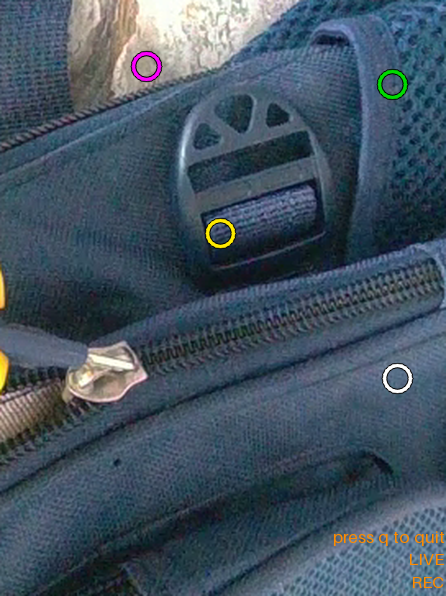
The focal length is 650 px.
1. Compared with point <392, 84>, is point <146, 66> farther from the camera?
Yes
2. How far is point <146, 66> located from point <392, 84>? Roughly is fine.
3 inches
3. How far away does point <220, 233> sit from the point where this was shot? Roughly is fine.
6 inches
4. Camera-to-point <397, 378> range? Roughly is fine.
5 inches
